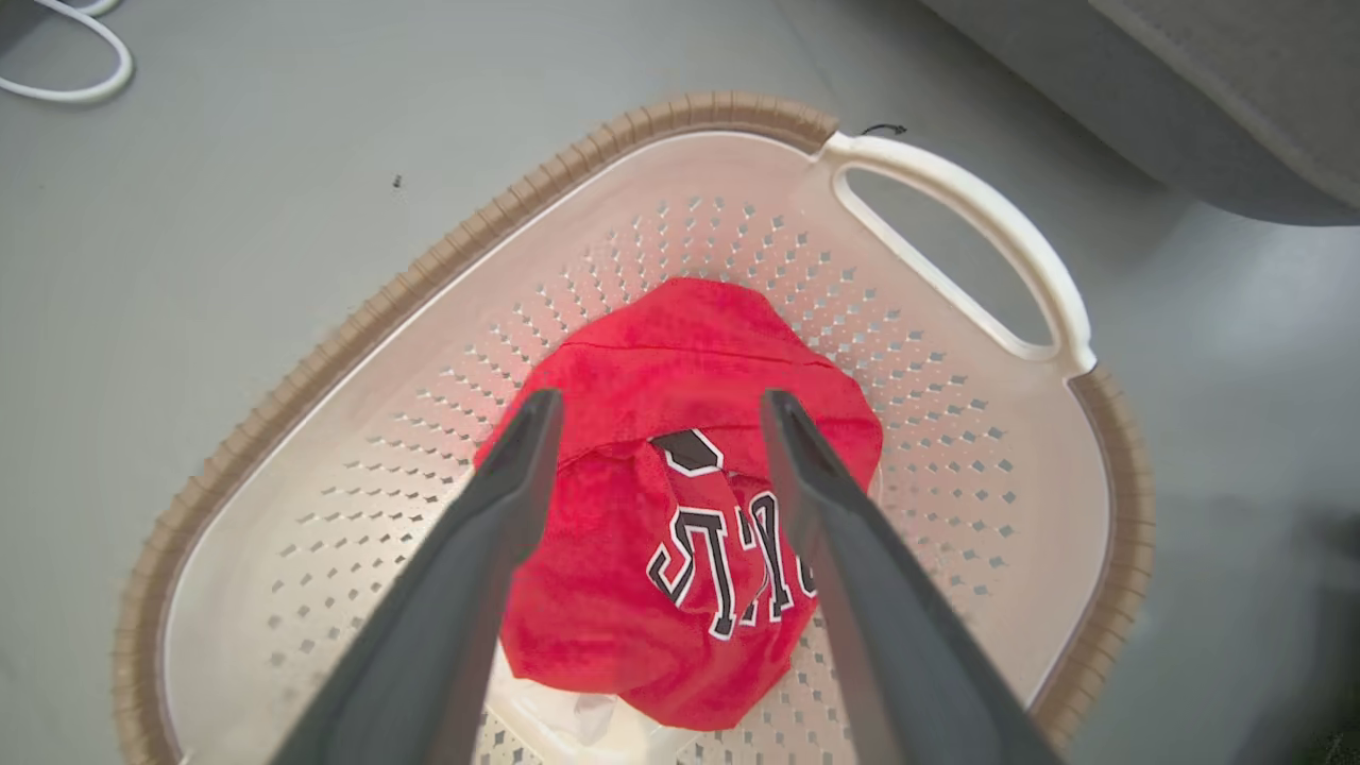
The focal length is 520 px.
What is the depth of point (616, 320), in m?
0.264
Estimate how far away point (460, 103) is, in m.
0.347
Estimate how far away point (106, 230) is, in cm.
32.0
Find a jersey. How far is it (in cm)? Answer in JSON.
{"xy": [681, 362], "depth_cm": 25.0}
